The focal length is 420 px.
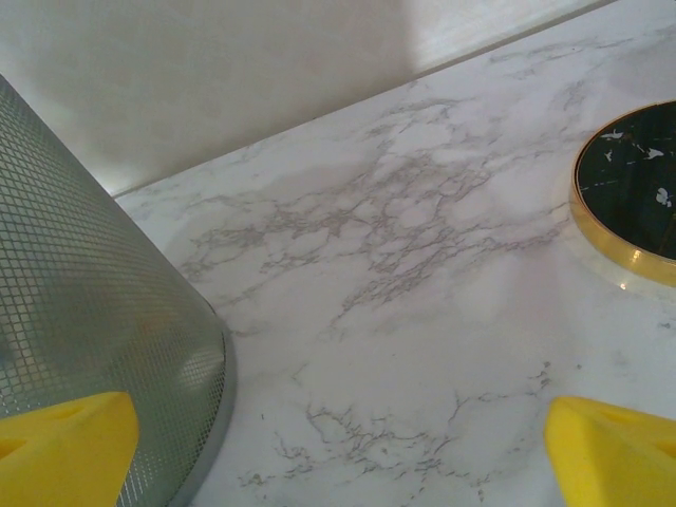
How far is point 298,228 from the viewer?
1.220 ft

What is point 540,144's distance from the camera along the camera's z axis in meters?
0.340

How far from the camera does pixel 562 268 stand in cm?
26.7

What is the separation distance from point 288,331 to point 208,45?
302 millimetres

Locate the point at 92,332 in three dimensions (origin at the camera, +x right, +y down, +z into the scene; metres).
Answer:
(-0.108, 0.033, 0.181)

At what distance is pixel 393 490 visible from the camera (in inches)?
8.68

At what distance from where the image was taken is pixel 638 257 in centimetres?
24.0

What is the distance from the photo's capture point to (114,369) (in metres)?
0.194

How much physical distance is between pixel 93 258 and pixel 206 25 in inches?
12.29

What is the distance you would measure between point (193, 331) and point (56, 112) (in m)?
0.346

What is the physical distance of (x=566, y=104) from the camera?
14.11 inches

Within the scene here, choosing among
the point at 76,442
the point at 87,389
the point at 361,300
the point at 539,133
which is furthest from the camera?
the point at 539,133

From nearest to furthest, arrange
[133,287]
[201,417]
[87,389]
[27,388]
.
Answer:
[27,388], [87,389], [133,287], [201,417]

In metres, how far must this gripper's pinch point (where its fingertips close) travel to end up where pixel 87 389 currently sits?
0.146

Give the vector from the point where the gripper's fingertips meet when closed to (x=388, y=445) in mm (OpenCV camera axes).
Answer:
(28, 71, 142)

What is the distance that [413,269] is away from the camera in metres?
0.304

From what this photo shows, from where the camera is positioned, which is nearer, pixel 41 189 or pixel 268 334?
pixel 41 189

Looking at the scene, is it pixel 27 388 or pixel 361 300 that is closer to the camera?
pixel 27 388

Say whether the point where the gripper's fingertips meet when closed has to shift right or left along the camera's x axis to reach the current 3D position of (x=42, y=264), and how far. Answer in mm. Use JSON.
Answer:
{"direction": "left", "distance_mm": 117}

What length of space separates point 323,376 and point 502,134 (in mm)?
255

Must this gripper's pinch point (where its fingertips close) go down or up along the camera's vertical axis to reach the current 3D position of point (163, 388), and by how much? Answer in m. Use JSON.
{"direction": "down", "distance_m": 0.034}

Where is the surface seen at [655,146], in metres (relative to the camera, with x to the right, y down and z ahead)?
(0.213, -0.074, 0.276)

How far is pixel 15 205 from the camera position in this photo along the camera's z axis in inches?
6.17

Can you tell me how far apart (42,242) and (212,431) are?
155 mm

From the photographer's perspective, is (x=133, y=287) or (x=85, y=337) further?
(x=133, y=287)

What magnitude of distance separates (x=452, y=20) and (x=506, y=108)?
0.130 m

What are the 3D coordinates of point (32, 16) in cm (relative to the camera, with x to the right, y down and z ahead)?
(-27.5, -21.6, 37.1)
